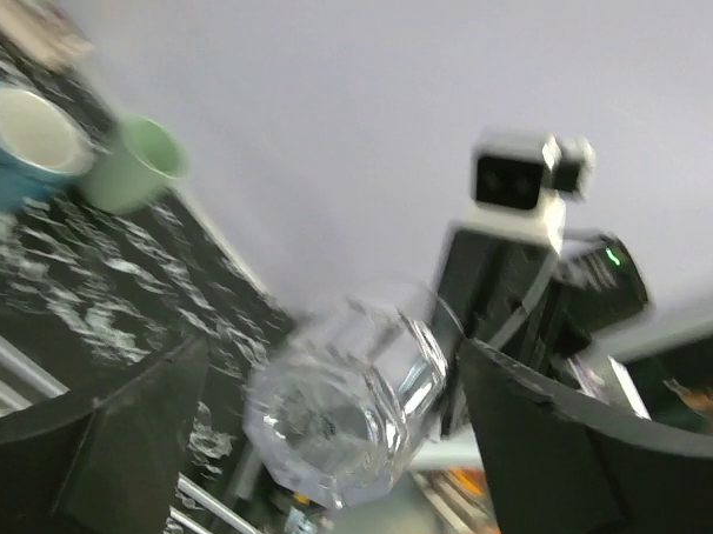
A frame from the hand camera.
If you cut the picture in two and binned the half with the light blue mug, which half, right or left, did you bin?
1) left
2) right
1

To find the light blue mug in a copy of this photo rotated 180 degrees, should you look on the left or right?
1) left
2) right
2

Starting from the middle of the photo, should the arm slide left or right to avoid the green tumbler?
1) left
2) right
2

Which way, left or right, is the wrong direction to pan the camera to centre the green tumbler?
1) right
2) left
1

